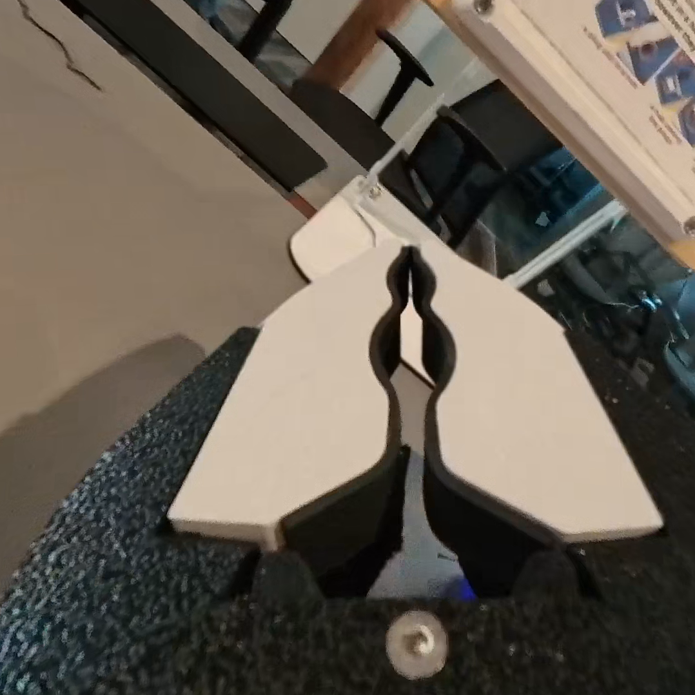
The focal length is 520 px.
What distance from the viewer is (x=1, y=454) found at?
149 millimetres

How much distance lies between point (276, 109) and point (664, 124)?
303 mm

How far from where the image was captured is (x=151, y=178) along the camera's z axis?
26.1cm

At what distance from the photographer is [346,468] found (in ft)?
0.24

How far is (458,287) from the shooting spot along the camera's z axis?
10.4 cm

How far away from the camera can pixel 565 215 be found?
362.3 cm

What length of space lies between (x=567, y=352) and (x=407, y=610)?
5.2 centimetres

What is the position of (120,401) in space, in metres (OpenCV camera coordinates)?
(-0.070, 0.015, 0.178)

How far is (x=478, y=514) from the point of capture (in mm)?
70

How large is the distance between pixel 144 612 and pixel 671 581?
58 mm

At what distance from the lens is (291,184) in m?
0.36

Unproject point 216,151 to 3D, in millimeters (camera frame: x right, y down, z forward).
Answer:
(-79, -123, 320)

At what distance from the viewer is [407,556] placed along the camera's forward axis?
215mm

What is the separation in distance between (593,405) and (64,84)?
29.1 cm

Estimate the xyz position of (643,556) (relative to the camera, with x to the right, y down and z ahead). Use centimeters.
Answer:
(3.5, 2.4, 6.1)

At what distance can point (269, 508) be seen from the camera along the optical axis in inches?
2.77
